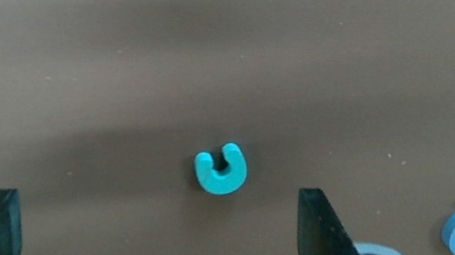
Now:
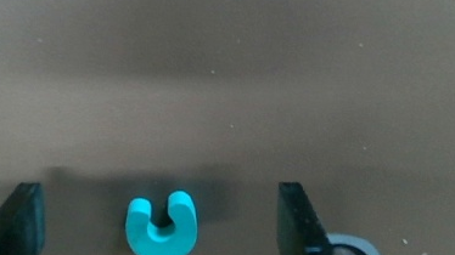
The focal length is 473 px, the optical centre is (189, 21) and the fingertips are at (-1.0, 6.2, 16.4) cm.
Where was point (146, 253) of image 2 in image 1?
[212, 187]
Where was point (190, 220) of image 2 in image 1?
[240, 160]
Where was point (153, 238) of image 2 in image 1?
[216, 177]
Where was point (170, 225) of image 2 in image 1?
[227, 167]
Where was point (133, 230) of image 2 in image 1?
[200, 173]
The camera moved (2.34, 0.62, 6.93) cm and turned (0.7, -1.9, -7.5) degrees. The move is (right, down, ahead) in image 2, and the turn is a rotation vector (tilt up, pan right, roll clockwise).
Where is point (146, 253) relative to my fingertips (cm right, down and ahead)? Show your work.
Match in image 1: (212, 187)
Lens distortion: small
With the camera's turn undone = (212, 187) rotated by (-0.7, 1.9, 7.5) degrees = (205, 196)
Shift in x = 205 - 146 = 59 px
Pixels from centre = 205 - 189 = 16 px
Depth = (focal length · move right - pixels from centre · move ahead) / shift = (473 · 2.34 - 16 · 6.93) / 59 = (1106.82 - 110.88) / 59 = 995.94 / 59 = 16.9 cm
Right of the camera = (x - centre x) · depth / focal length = (146 - 189) · 16.9 / 473 = -1.5 cm
Down from the camera = (y - centre y) · depth / focal length = (253 - 21) · 16.9 / 473 = 8.3 cm
Offset = (right, down, depth) - fingertips = (-1.5, 8.3, 16.9) - (-1.0, 6.2, 16.4) = (-0.5, 2.1, 0.5) cm
Between the fingers? no
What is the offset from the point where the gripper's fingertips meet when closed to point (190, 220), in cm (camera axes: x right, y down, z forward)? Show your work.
Match in image 1: (240, 160)
Lens distortion: small
With the camera's turn undone = (240, 160) rotated by (-0.7, 1.9, 7.5) degrees = (237, 173)
Shift in x = 237 - 190 = 47 px
Pixels from centre = 237 - 189 = 48 px
Depth = (focal length · move right - pixels from centre · move ahead) / shift = (473 · 2.34 - 48 · 6.93) / 47 = (1106.82 - 332.64) / 47 = 774.18 / 47 = 16.5 cm
Right of the camera = (x - centre x) · depth / focal length = (190 - 189) · 16.5 / 473 = 0.0 cm
Down from the camera = (y - centre y) · depth / focal length = (220 - 21) · 16.5 / 473 = 6.9 cm
Offset = (right, down, depth) - fingertips = (0.0, 6.9, 16.5) - (-1.0, 6.2, 16.4) = (1.0, 0.7, 0.1) cm
Between the fingers? yes
